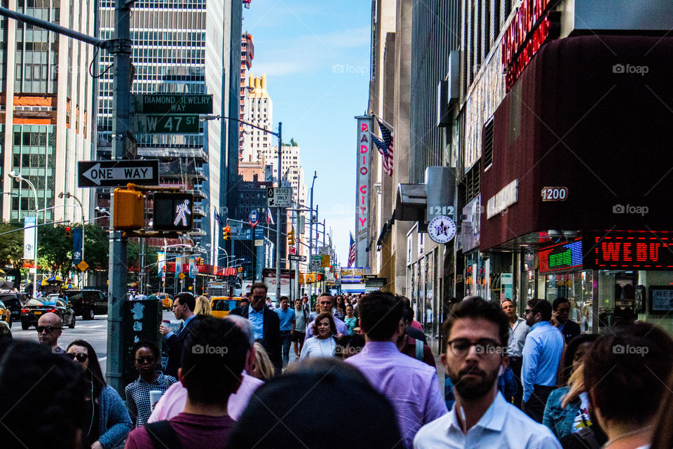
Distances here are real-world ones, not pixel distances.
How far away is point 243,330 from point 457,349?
907 millimetres

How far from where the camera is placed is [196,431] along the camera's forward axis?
2.81 m

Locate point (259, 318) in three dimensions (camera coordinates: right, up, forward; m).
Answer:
(-1.13, -1.38, 12.01)

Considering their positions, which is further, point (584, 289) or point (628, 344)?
point (584, 289)

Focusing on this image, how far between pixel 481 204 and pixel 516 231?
575 centimetres

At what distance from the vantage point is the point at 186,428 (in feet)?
9.26

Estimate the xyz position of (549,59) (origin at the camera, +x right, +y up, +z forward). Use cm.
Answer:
(348, 269, 1325)

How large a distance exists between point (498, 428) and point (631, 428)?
556 millimetres

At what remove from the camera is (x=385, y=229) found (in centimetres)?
7250

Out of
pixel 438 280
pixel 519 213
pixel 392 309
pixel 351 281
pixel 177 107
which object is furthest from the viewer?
pixel 351 281

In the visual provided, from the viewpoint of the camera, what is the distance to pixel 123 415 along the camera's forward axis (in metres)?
5.80

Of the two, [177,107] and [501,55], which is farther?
[501,55]

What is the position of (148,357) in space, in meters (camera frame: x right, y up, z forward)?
(-1.62, -1.15, 7.00)

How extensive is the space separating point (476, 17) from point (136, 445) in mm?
22617

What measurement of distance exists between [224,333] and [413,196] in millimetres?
27269

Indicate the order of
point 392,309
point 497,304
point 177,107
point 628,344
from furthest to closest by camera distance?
point 177,107 → point 392,309 → point 497,304 → point 628,344

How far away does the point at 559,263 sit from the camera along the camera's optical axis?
14.9 m

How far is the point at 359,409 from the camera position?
5.14 ft

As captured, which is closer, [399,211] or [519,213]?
[519,213]

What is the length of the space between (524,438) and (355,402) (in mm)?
1630

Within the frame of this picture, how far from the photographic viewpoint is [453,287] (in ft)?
95.2

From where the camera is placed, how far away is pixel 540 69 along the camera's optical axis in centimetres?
1342

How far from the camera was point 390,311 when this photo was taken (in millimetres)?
5199
